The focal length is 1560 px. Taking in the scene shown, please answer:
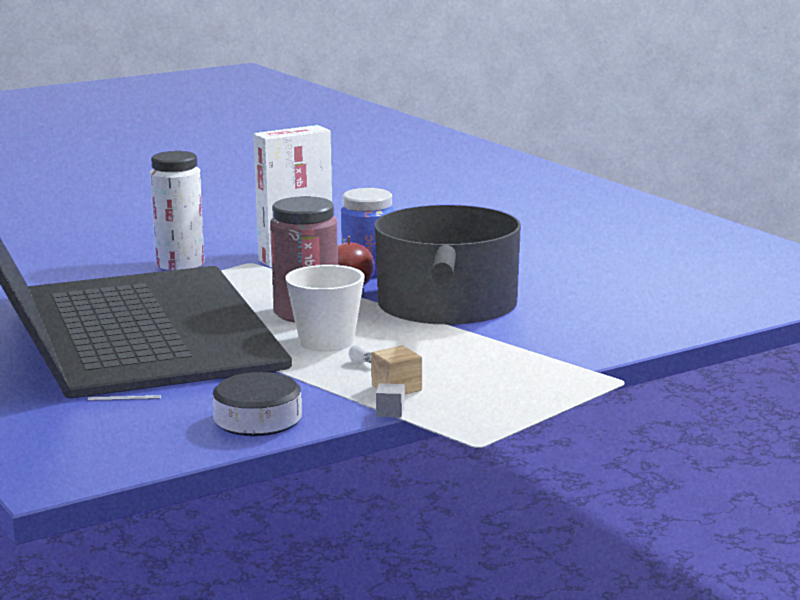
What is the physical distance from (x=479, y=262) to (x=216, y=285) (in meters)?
0.333

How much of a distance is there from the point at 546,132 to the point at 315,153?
84.91 inches

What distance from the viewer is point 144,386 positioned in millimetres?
1589

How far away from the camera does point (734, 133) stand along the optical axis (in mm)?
4064

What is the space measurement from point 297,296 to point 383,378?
161 mm

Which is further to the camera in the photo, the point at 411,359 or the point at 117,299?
the point at 117,299

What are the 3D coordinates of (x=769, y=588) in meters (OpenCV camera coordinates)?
(0.575, 0.449, 2.432)

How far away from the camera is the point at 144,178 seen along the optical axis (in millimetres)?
2420

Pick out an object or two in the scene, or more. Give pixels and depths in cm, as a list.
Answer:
- jar (177, 210): 193.1 cm
- cube (397, 368): 155.7 cm

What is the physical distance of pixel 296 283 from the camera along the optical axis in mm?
1714

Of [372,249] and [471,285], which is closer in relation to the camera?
[471,285]

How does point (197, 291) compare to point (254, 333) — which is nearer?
point (254, 333)

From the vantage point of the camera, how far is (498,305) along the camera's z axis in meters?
1.783

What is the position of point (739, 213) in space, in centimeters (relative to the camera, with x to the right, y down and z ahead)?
(89.8, -22.9, 413.4)

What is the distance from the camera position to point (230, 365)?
161.9 centimetres

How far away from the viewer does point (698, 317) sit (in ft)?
5.866

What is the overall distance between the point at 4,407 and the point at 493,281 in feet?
1.829

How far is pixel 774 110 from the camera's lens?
13.277 feet
